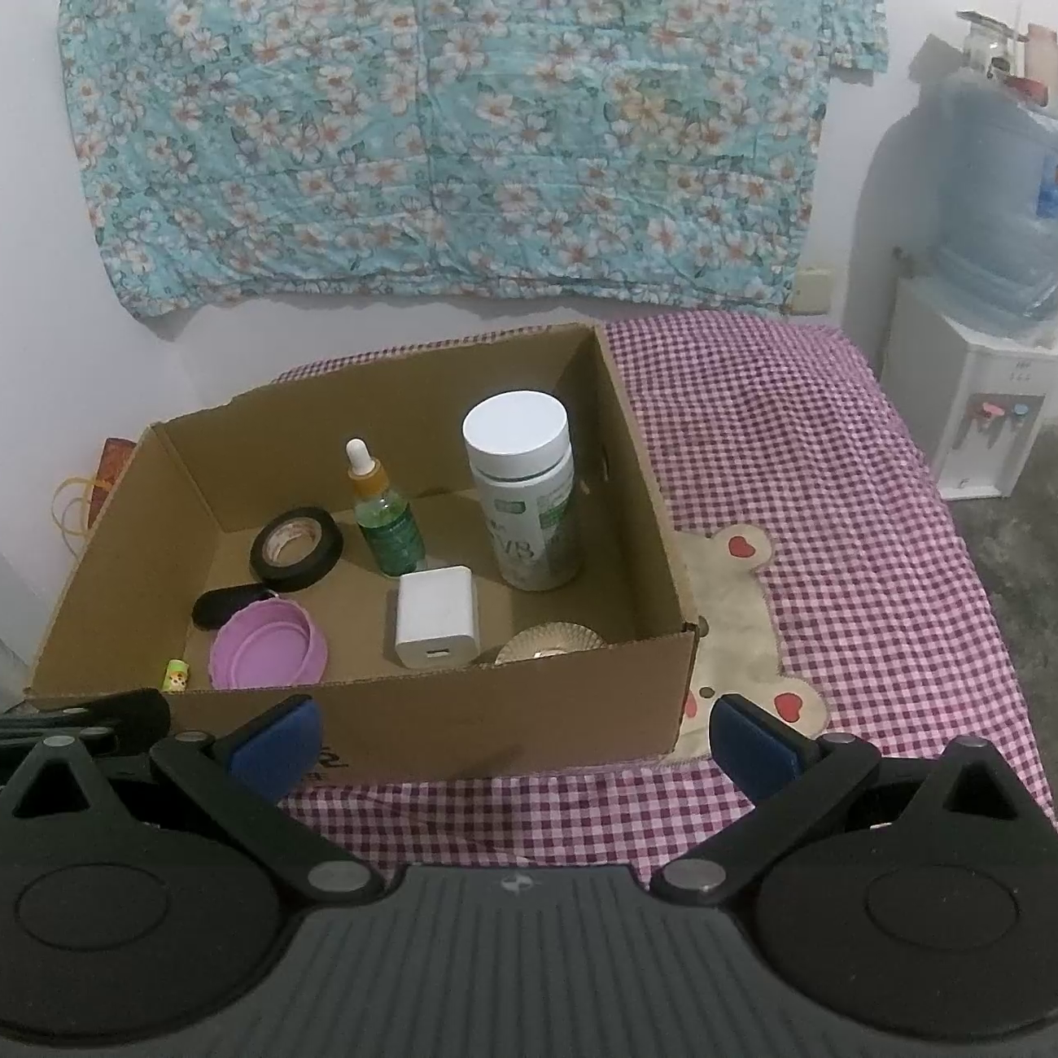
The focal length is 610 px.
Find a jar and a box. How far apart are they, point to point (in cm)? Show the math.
Jar: pixel (527, 489), depth ≈ 28.4 cm
Box: pixel (442, 733), depth ≈ 23.8 cm
Difference across the image ≈ 10.8 cm
Depth difference = 28.4 - 23.8 = 4.6 cm
Straight-line distance = sqrt(difference across the image^2 + depth difference^2) = sqrt(10.8^2 + 4.6^2) = 11.7 cm
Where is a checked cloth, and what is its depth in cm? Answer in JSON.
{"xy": [849, 570], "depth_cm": 33.0}
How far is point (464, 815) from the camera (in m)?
0.273
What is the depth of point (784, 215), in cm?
79.3
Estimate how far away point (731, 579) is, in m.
0.341
